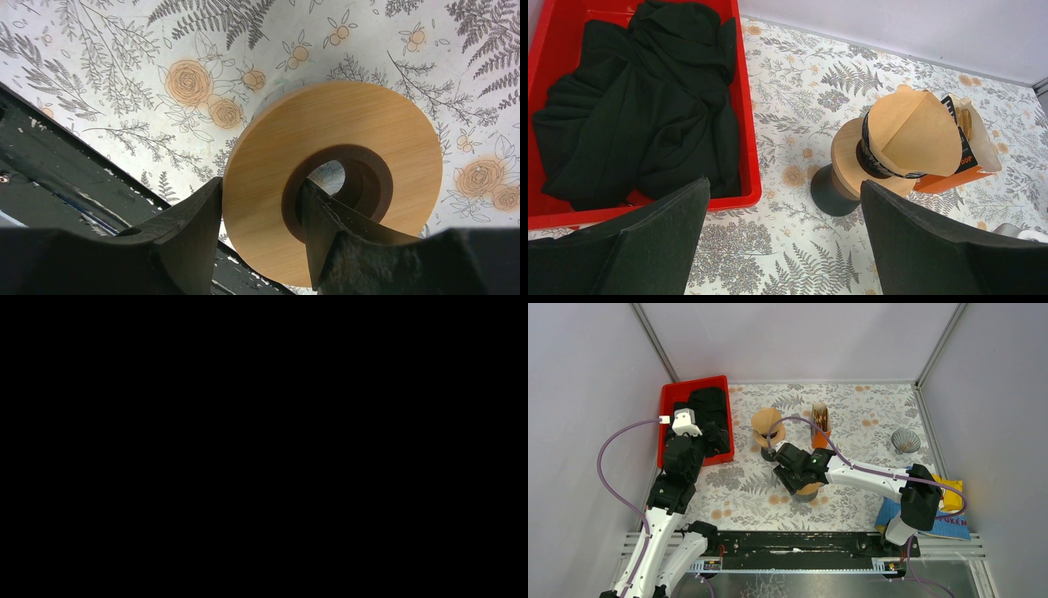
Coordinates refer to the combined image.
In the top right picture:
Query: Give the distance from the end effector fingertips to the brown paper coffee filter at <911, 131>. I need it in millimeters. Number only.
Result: 224
